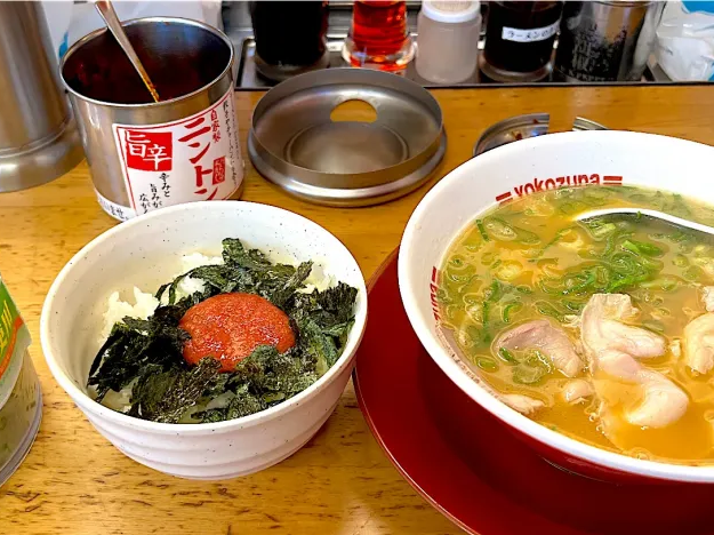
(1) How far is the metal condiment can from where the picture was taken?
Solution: 49.6 cm
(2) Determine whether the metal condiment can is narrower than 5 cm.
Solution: no
